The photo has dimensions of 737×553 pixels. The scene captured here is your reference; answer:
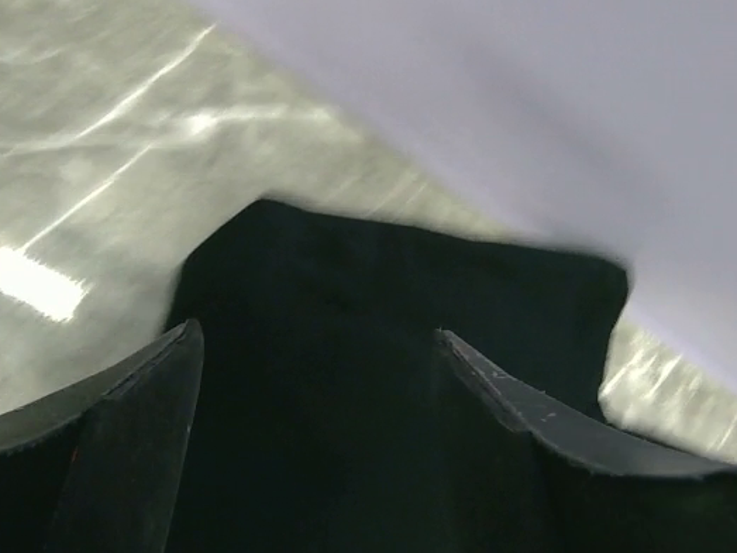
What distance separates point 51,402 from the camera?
0.289ft

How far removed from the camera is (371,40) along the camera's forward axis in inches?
8.85

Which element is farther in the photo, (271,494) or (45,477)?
(271,494)

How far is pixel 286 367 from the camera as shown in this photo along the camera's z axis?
0.25 metres

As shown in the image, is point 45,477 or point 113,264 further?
point 113,264

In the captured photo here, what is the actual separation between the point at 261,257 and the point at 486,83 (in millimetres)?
120

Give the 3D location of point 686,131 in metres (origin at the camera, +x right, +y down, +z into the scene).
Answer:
(0.111, -0.050, 0.196)

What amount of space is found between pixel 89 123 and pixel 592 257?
0.26 m

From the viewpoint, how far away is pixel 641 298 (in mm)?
323

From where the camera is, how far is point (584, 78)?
194 millimetres

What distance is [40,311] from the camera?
20.9 centimetres

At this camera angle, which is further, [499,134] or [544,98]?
[499,134]

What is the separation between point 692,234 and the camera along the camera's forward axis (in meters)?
0.25

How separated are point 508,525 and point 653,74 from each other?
156mm

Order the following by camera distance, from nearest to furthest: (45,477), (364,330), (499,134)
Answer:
(45,477), (499,134), (364,330)

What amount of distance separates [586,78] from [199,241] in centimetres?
16.4

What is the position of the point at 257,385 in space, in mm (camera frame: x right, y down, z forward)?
(-50, 49, 244)

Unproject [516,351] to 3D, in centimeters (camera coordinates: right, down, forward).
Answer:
(7.9, 4.1, 30.2)

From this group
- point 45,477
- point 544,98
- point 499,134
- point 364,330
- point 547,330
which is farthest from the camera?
point 547,330

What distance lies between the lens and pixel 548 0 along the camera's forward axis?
0.17 meters

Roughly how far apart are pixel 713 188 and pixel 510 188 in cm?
8.9

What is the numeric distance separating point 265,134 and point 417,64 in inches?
2.96

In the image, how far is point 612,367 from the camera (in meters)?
0.33
